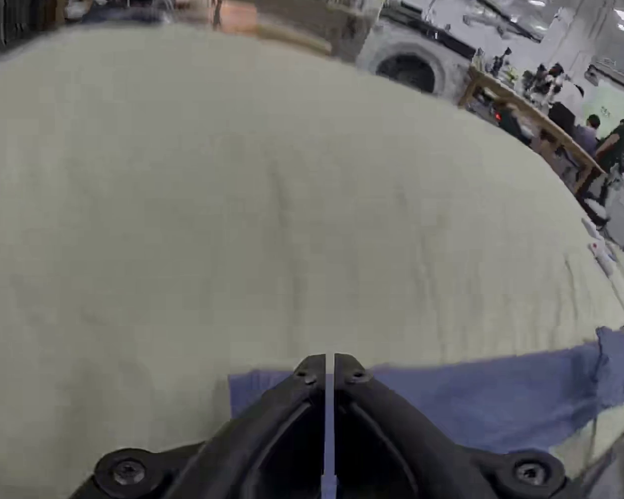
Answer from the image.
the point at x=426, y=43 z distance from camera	111.6 centimetres
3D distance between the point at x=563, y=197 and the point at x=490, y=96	606.7 centimetres
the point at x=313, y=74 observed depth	60.9 centimetres
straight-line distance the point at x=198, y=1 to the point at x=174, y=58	618.8 centimetres
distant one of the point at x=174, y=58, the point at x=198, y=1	the point at x=198, y=1
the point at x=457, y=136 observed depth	65.7 centimetres
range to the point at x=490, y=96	487.8 centimetres
